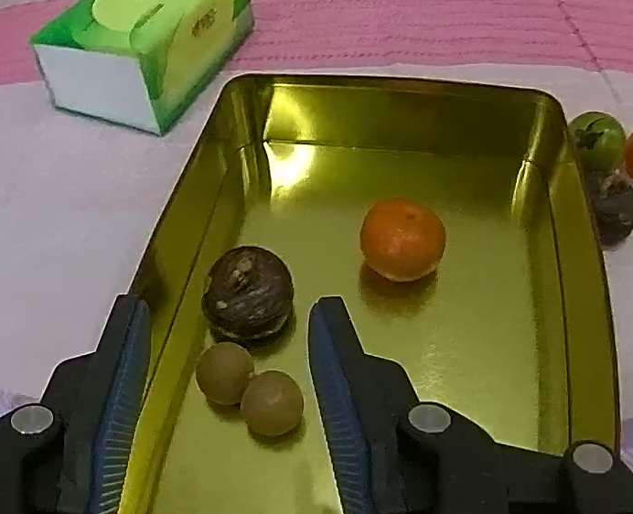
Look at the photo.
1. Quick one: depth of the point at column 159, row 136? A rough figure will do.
327 millimeters
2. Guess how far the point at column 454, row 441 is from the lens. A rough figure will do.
80 millimeters
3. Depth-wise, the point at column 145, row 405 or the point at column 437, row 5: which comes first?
the point at column 145, row 405
